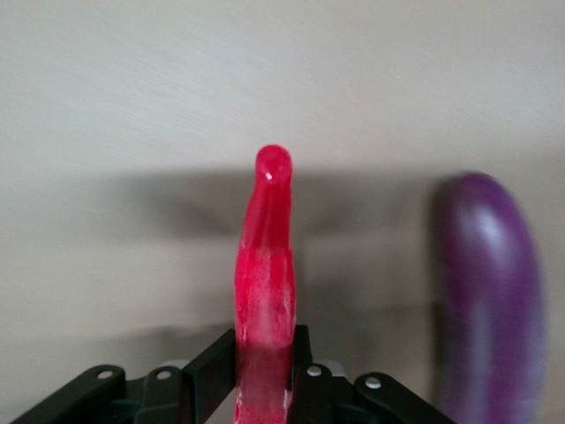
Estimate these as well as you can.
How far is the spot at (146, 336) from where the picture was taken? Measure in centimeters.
Close to 15.9 centimeters.
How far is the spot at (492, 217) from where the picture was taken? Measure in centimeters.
Close to 13.6 centimeters.
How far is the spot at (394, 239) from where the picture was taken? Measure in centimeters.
Close to 16.6 centimeters.
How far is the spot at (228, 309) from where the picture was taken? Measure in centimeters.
Close to 16.2 centimeters.
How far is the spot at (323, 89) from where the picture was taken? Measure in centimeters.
Close to 14.9 centimeters.
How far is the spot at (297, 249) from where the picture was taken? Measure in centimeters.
Close to 16.1 centimeters.
